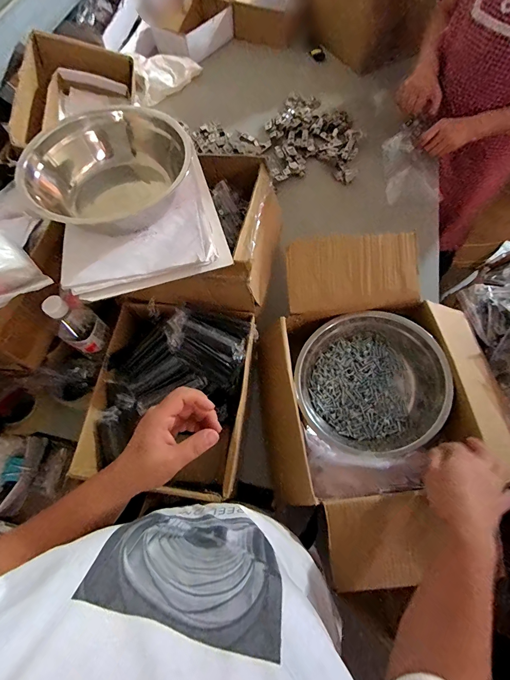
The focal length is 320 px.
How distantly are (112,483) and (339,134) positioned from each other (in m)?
1.02

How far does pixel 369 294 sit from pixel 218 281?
0.26 meters

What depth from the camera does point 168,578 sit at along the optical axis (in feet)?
0.89

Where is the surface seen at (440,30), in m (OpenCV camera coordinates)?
(0.491, -0.819, 0.859)

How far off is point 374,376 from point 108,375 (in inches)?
18.66

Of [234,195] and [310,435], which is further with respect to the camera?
[234,195]

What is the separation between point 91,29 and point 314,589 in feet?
4.89

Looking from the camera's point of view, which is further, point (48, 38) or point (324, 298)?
point (48, 38)

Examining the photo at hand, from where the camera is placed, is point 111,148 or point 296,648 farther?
point 111,148

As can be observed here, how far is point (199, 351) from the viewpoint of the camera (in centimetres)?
57.7

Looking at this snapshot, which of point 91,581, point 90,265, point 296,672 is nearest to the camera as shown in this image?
point 296,672

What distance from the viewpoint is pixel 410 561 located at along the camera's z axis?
428 mm

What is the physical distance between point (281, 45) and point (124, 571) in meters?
1.49

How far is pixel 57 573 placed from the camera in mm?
263

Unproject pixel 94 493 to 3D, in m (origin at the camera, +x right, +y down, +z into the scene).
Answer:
(-0.167, 0.160, 0.338)

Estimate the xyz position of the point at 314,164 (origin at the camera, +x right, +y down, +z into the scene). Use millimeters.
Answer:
(163, -477, 882)

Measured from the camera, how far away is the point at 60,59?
70.0cm

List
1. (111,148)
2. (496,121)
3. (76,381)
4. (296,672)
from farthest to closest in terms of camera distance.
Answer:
(496,121) > (76,381) > (111,148) > (296,672)

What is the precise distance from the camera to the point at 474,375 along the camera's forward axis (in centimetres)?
54.1

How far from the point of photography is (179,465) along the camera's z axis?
327 mm

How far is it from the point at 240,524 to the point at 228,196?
545 millimetres

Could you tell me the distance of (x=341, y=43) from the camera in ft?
3.46

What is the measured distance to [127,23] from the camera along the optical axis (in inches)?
40.03
